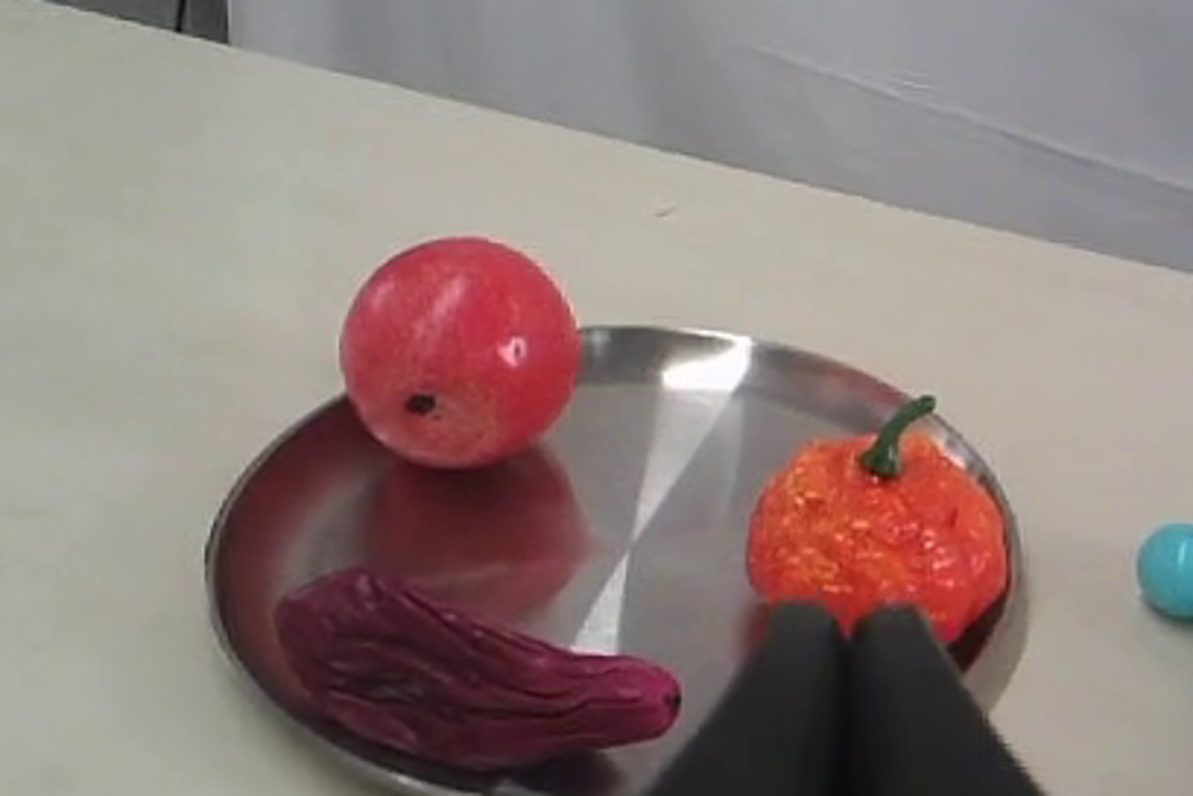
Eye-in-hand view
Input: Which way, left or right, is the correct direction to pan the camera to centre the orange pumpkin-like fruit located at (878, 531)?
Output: right
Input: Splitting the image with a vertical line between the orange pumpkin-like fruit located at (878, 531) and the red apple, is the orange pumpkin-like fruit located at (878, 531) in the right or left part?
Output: right
